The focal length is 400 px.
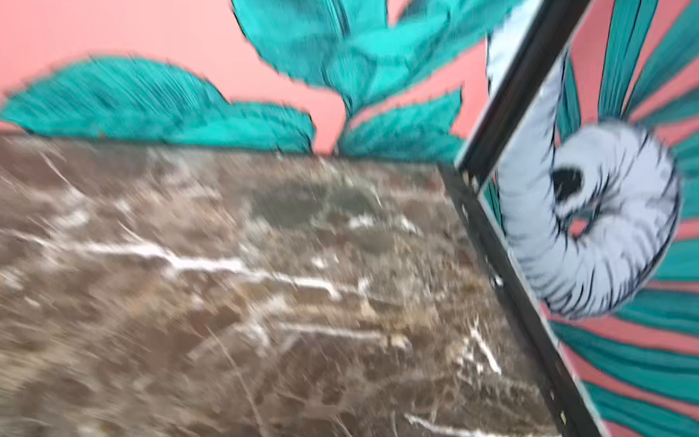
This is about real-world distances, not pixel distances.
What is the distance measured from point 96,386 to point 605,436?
40.3 cm

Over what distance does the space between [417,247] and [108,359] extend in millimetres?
275

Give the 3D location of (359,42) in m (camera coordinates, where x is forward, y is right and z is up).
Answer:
(0.430, 0.008, 0.165)

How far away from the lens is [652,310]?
333 mm

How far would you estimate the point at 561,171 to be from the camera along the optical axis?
1.420 ft

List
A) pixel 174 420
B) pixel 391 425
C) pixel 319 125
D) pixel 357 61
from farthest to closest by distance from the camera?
pixel 319 125 > pixel 357 61 > pixel 391 425 > pixel 174 420

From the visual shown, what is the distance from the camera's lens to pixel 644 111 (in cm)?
35.7

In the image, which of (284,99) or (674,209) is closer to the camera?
(674,209)

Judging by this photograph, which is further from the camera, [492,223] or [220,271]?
[492,223]

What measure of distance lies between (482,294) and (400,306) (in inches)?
3.28

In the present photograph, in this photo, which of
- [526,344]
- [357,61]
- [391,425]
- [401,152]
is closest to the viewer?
[391,425]

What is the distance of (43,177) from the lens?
345 mm

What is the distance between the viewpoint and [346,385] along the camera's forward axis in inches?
11.04

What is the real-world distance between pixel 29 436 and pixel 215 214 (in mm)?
206

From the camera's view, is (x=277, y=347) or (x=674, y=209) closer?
(x=277, y=347)

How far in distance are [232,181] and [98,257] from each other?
14.2 cm

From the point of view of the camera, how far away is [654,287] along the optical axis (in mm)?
334

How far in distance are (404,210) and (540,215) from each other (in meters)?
0.149

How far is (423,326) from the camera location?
332 mm

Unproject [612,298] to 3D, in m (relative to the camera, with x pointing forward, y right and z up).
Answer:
(0.365, 0.225, -0.067)

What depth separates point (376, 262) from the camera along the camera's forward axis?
36.8 centimetres

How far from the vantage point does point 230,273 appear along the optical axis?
0.322 metres

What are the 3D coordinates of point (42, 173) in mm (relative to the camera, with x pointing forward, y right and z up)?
(349, -283, 39)
